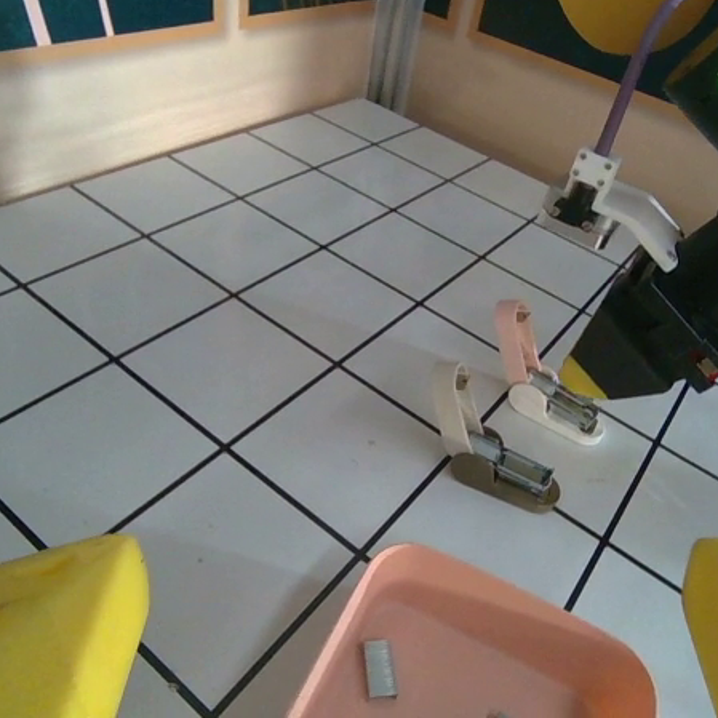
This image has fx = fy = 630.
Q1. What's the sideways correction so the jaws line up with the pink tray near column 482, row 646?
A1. About 0.034 metres right, I think.

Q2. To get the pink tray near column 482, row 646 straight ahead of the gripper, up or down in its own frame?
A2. You'd move down.

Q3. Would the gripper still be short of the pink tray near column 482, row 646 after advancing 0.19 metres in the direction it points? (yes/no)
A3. No

